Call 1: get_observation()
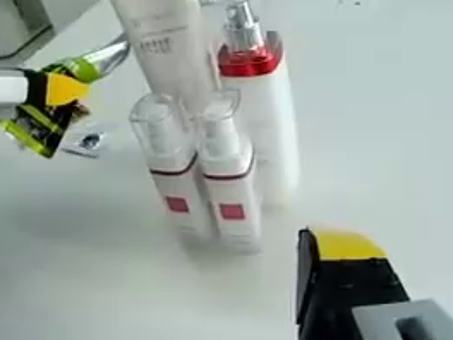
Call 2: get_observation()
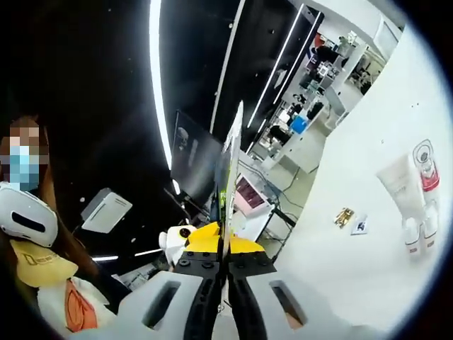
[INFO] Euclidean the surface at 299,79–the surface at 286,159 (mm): 3245
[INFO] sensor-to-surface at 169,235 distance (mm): 241
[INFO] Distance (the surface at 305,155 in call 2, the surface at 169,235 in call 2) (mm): 2984
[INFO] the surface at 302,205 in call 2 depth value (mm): 2267
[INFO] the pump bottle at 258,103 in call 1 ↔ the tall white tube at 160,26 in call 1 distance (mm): 77
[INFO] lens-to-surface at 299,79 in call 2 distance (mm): 4220
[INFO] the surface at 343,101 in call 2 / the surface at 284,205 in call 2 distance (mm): 2407
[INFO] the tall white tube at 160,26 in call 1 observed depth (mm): 209
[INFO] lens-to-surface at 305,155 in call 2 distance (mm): 2647
